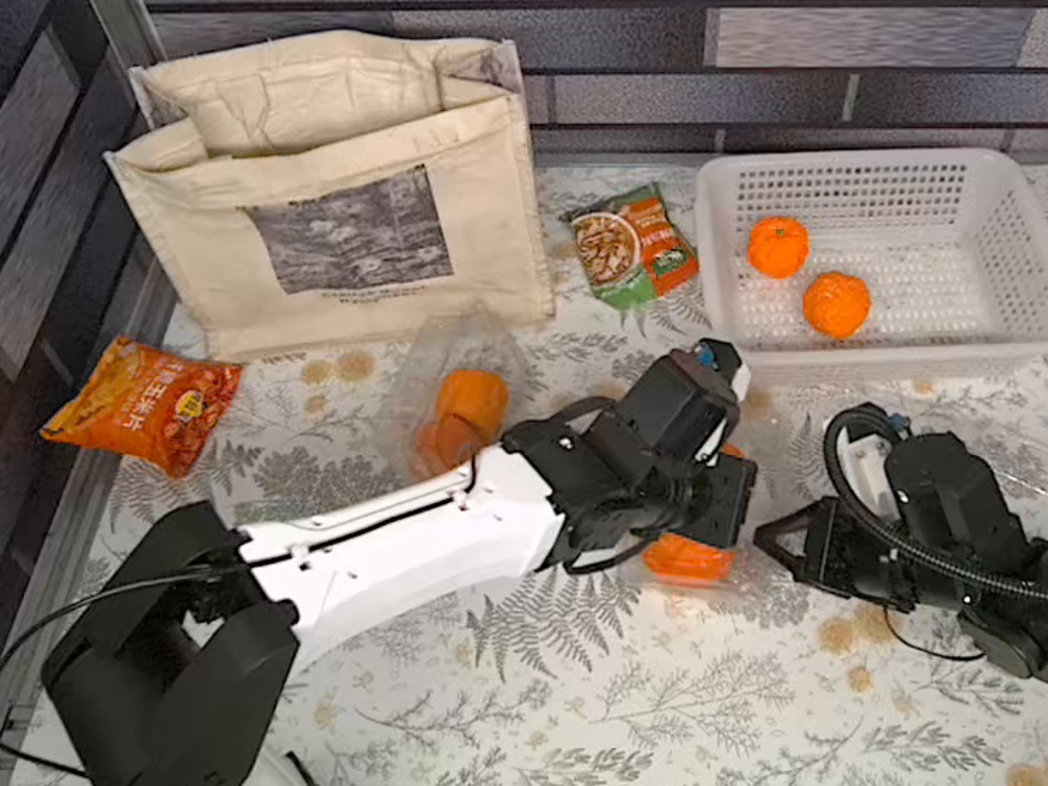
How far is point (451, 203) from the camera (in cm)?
96.1
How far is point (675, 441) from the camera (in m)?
0.667
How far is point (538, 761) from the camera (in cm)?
81.5
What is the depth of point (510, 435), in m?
0.618
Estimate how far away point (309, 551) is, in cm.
47.9
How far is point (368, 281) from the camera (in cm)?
102.0
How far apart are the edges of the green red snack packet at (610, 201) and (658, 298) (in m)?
0.127
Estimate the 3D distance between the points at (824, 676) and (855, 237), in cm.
47.9
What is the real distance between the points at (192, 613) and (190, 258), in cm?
51.9
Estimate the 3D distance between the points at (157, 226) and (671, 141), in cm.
60.1
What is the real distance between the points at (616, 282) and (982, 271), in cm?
39.9
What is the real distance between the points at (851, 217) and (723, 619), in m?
0.472
